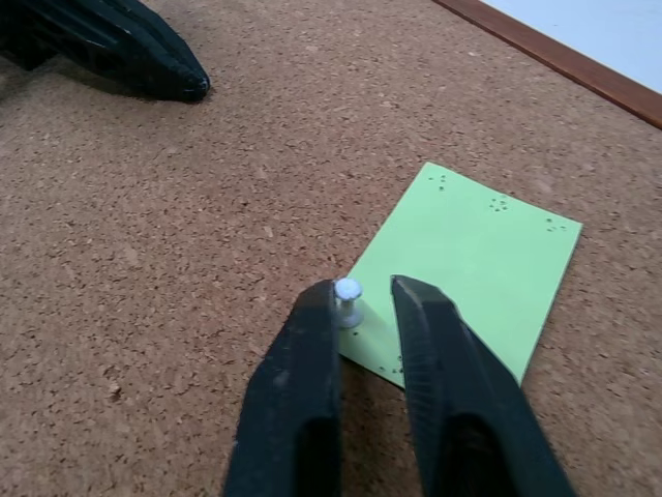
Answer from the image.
Need to know the nearer one: the point at (76, 280) or the point at (78, 470).
1: the point at (76, 280)
2: the point at (78, 470)
Answer:
2: the point at (78, 470)
2 in — is the point at (469, 186) closer than that to the camera?
1: Yes
2: No
Answer:
2: No
need distance the point at (353, 374) to the point at (76, 280)
1: 3 in
2: 1 in
Answer:
1: 3 in
Can you tell how far the point at (271, 270) is from the camera?
1: 8 in
2: 5 in
Answer:
2: 5 in
Please tell me the depth of the point at (87, 467) as seen from the camera.
1: 13 in
2: 3 in
3: 7 in
4: 25 in
Answer:
2: 3 in
Range to the point at (344, 360)?
1: 7 in
2: 1 in
3: 4 in
4: 2 in
Answer:
3: 4 in
Give me the depth of the point at (353, 374). Answer in inches. Round it.
Answer:
4 in.
